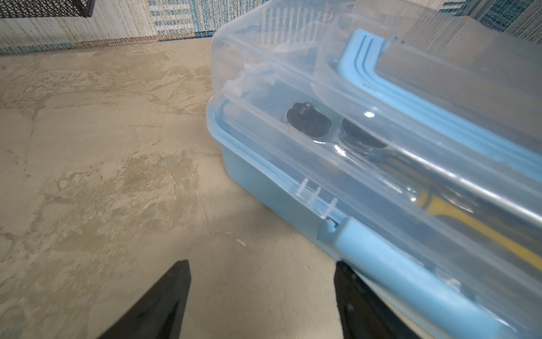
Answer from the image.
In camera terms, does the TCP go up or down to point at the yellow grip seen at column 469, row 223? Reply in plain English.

I'd say up.

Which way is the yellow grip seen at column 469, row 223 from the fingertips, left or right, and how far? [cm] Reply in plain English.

About 9.7 centimeters right.

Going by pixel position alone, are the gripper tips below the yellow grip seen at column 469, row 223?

Yes.

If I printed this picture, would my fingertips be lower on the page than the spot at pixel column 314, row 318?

No.

